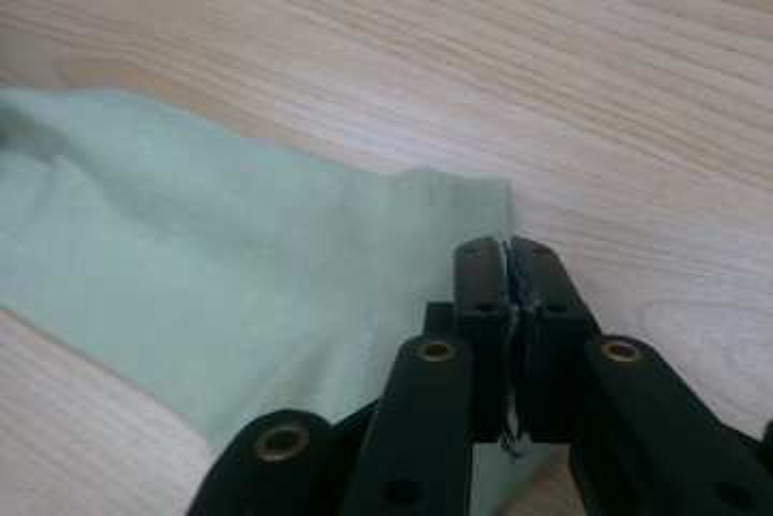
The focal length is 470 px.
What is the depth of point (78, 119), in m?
0.140
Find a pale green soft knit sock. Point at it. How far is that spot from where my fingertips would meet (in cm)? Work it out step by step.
Where the fingertips would meet: pixel (491, 284), depth ≈ 11.2 cm
Pale green soft knit sock: pixel (232, 263), depth ≈ 10.5 cm
Ahead = object depth - fingertip depth = 10.5 - 11.2 = -0.7 cm
Right of the fingertips ≈ -5.9 cm
Down from the fingertips ≈ -0.5 cm
Distance = √(ahead² + right² + down²) = √((-0.7)² + (-5.9)² + (-0.5)²) = 6.0 cm
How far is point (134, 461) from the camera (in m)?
0.109
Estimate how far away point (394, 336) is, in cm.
9.7
